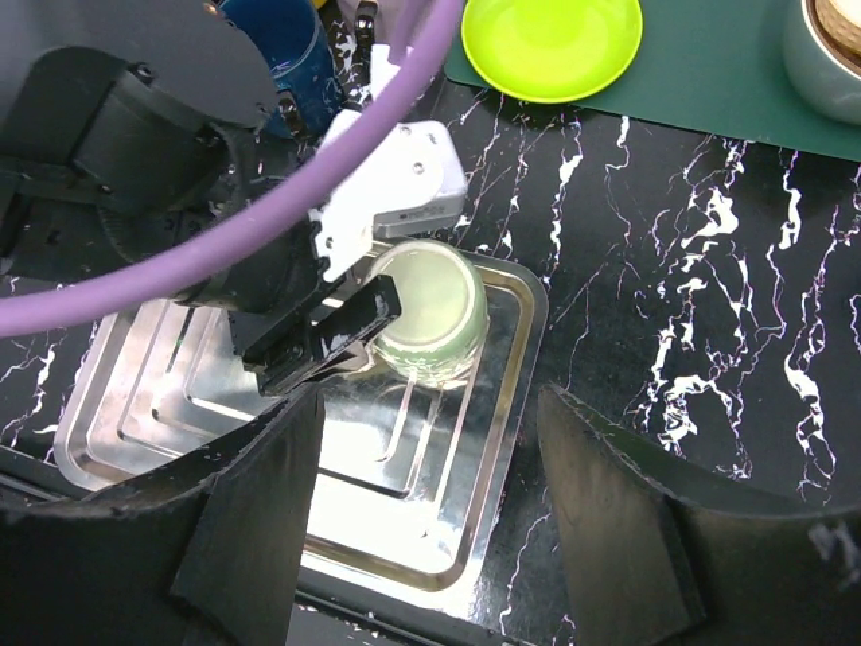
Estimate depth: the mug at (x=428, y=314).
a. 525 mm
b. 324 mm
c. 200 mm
b
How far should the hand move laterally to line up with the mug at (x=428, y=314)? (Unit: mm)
Left by 2 mm.
